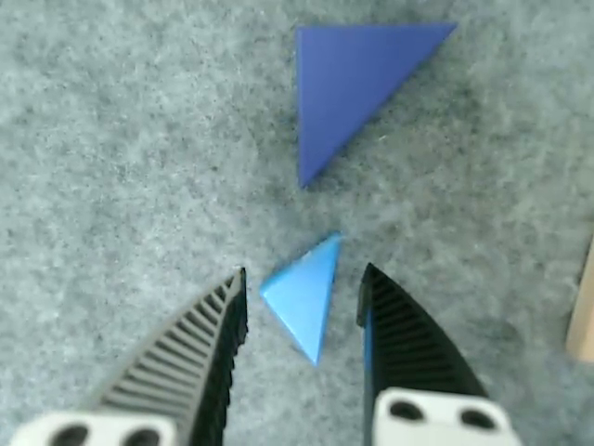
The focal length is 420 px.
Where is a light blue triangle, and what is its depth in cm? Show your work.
Position in the image: (295, 293)
Edge pixels: (261, 287), (329, 299)
Size in the image = √((329 - 261)² + (299 - 287)²) = 69 px
Physical size ≈ 2.4 cm
Distance = focal length · physical size / size in the image = 420 · 2.4 / 69 = 14.6 cm
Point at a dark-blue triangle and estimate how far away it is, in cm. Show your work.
Position in the image: (351, 67)
Edge pixels: (298, 29), (379, 106)
Size in the image = √((379 - 298)² + (106 - 29)²) = 112 px
Physical size ≈ 3.4 cm
Distance = focal length · physical size / size in the image = 420 · 3.4 / 112 = 12.8 cm
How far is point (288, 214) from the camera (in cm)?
14.7
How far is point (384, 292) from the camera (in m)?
0.117
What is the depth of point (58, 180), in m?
0.145
